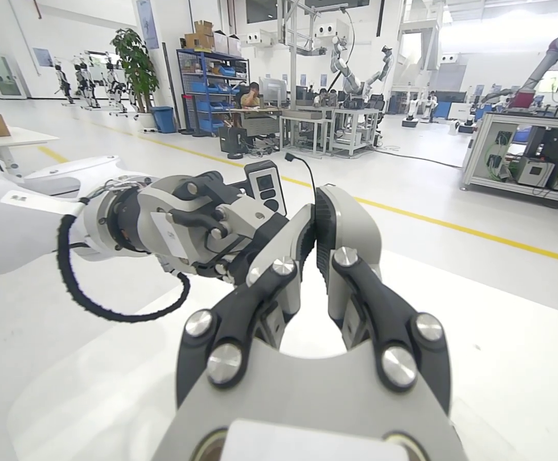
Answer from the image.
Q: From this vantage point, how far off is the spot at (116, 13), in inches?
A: approximately 232.1 in
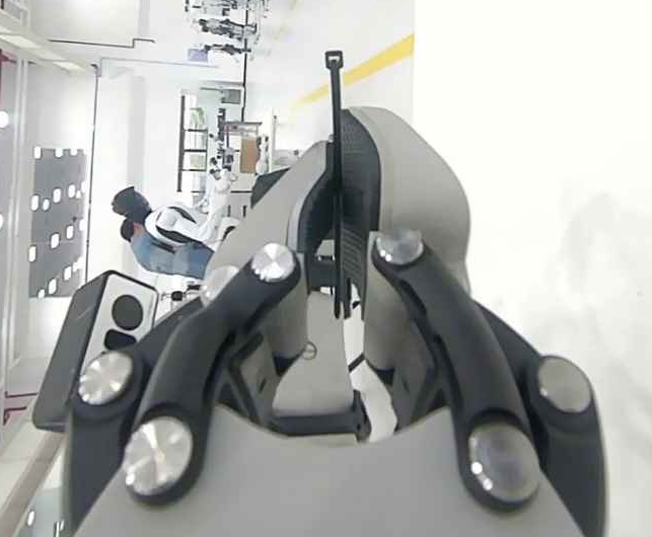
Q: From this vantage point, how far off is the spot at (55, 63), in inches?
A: approximately 240.8 in
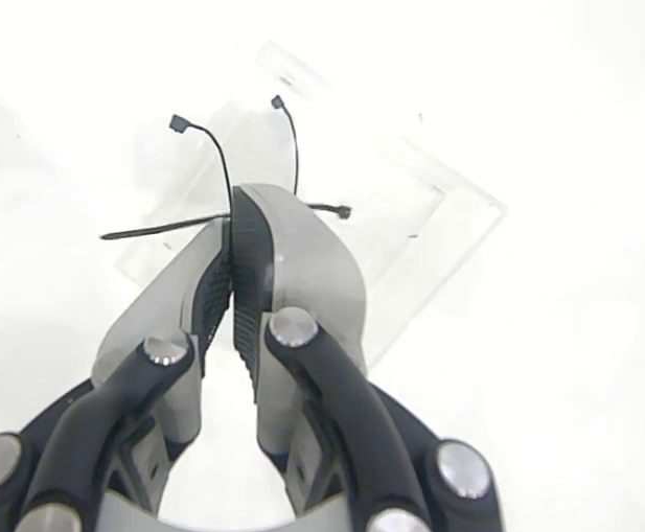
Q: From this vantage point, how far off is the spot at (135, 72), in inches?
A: approximately 6.6 in
